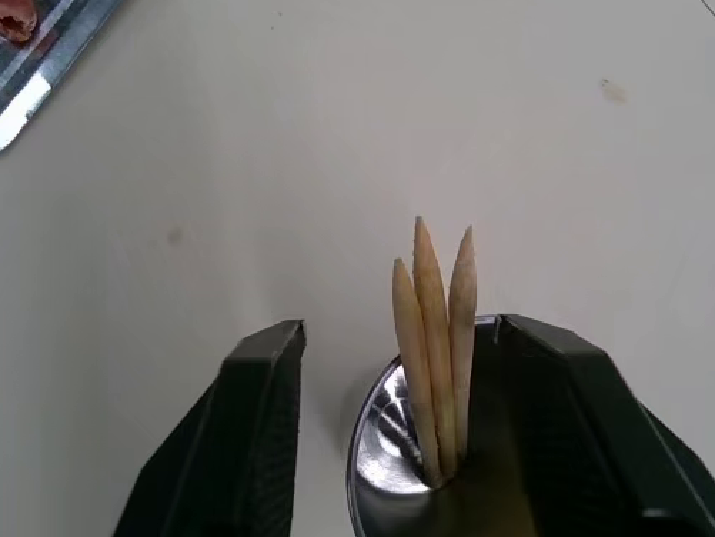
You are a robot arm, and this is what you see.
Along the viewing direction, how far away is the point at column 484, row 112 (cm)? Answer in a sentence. The photo places the point at column 484, row 112 at a depth of 23.1 cm.
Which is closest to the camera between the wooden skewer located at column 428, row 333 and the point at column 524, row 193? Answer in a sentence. Comparing the wooden skewer located at column 428, row 333 with the point at column 524, row 193, the nearer to the camera is the wooden skewer located at column 428, row 333.
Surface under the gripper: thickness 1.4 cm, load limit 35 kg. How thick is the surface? The surface is 1.4 cm thick.
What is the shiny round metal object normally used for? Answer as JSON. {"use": "holding things"}
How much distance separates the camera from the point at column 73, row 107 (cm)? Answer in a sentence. The camera is separated from the point at column 73, row 107 by 20.7 cm.
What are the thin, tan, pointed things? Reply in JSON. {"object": "wooden sticks"}
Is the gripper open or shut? Open
